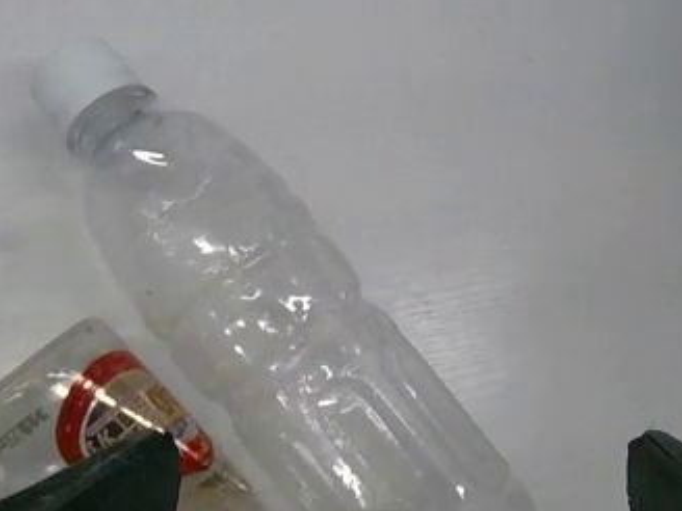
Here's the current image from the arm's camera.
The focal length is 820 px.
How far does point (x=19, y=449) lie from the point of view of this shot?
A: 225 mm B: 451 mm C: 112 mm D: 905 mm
A
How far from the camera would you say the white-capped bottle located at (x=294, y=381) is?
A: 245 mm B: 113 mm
A
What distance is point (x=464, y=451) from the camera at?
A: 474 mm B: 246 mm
B
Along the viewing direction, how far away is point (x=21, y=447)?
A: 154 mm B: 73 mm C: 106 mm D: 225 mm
D
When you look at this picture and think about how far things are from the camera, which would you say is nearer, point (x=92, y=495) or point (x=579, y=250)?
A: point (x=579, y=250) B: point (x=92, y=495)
B
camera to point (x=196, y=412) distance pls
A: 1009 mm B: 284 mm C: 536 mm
B
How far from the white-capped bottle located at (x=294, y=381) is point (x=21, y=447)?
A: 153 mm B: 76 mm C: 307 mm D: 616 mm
B
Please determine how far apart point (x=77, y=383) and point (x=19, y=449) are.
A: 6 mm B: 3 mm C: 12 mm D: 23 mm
D
